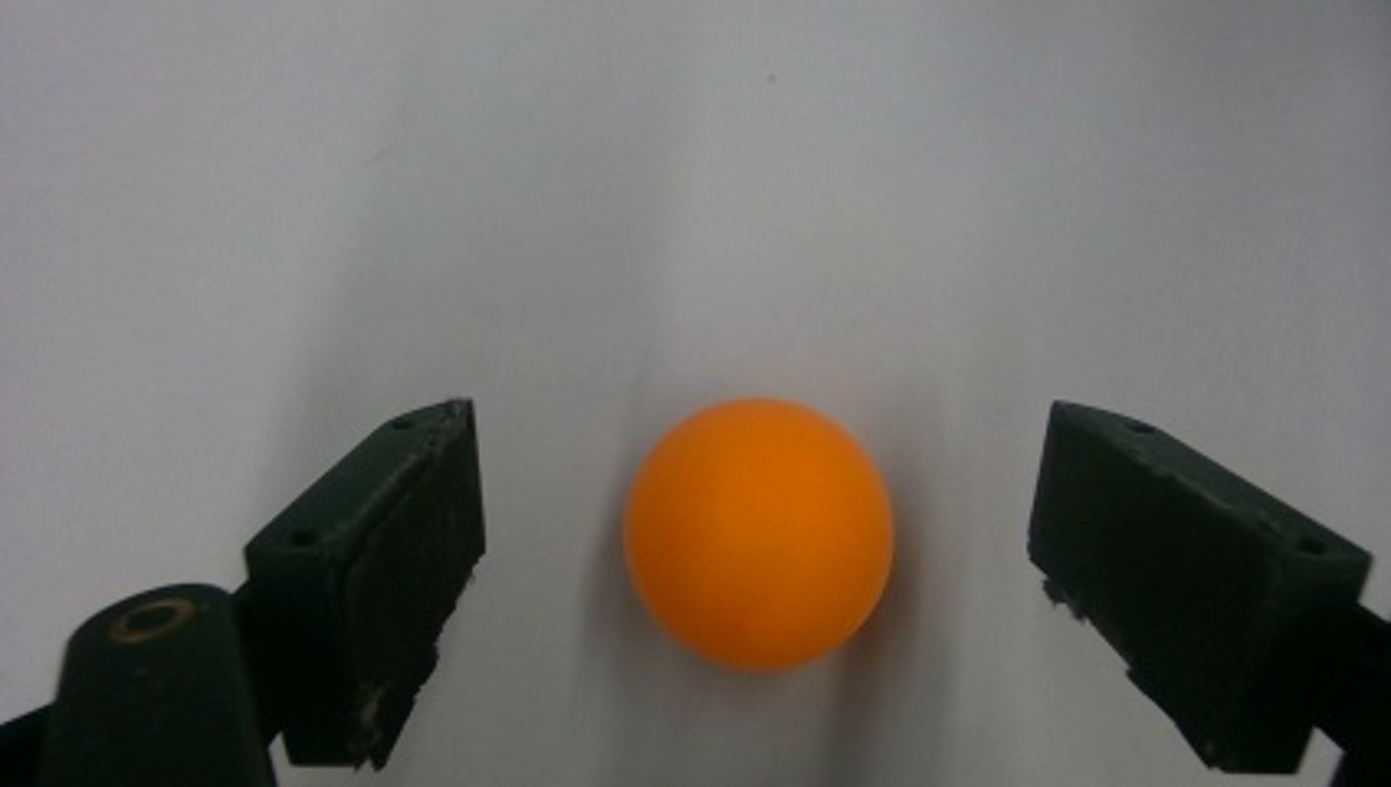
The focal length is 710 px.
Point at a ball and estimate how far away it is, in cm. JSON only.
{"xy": [756, 536], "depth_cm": 9.5}
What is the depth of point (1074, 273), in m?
0.14
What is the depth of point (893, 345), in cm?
13.8
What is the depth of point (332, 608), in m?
0.06
